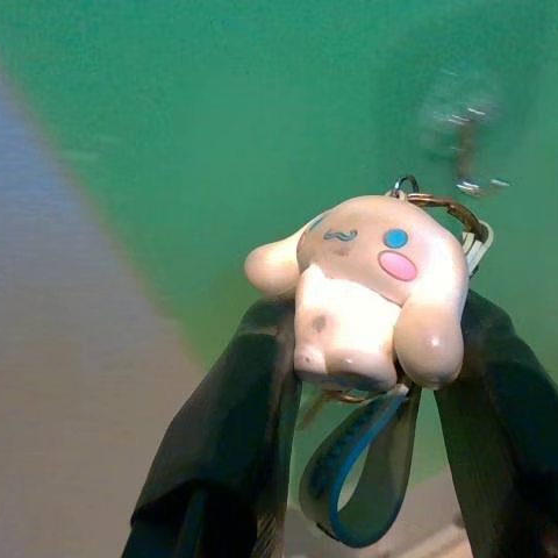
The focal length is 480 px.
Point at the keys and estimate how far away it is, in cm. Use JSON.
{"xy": [363, 291], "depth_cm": 8.4}
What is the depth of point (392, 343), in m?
0.081
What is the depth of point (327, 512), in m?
0.079
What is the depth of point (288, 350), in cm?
7.8
